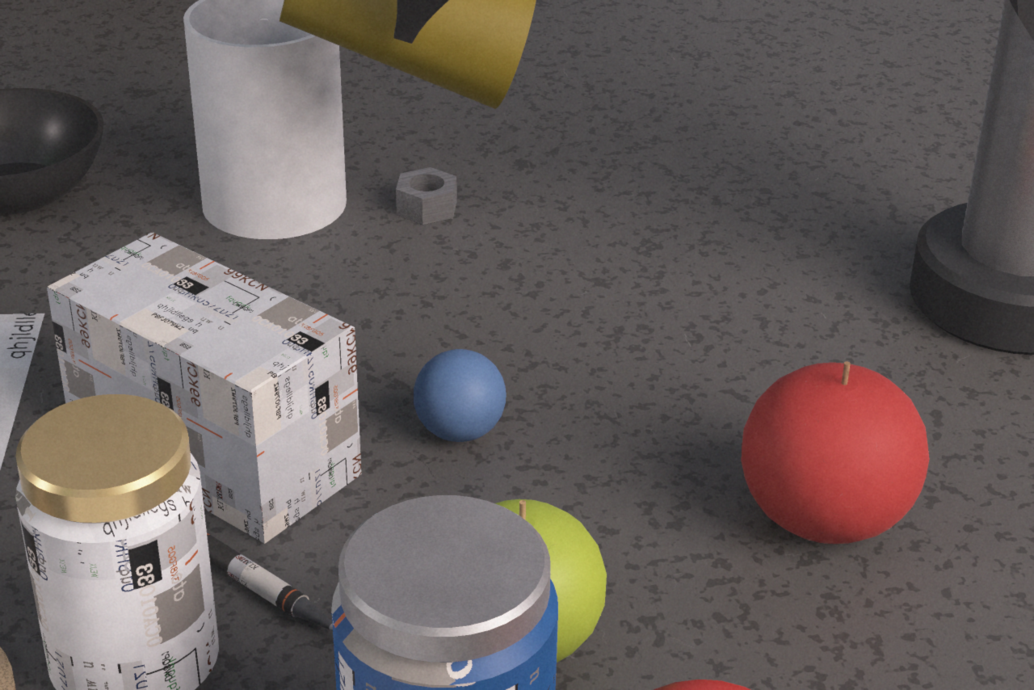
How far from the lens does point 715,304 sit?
0.908 metres

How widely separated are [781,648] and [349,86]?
55.4cm

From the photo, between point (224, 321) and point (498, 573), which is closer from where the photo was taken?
point (498, 573)

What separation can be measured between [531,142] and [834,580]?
1.357 ft

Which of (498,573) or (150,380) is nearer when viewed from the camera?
(498,573)

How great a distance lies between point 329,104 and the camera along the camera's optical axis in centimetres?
93.6

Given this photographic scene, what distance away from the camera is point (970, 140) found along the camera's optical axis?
106.8 cm

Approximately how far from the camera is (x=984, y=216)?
2.845ft

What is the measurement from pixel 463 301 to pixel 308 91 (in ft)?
0.456

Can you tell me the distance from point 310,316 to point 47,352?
187mm

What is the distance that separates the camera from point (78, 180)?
97.3cm

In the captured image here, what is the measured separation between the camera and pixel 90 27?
1189 millimetres

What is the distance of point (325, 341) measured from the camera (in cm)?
72.9

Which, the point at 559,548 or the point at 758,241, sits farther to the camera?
the point at 758,241

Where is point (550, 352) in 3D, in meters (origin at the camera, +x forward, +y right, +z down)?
(0.869, 0.017, 0.004)

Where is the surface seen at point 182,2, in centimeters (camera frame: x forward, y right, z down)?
(122.6, -23.6, -24.2)

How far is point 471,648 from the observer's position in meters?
0.550

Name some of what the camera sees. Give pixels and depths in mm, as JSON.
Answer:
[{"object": "jar", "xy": [117, 546], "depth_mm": 609}, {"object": "nut", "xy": [426, 195], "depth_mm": 965}]
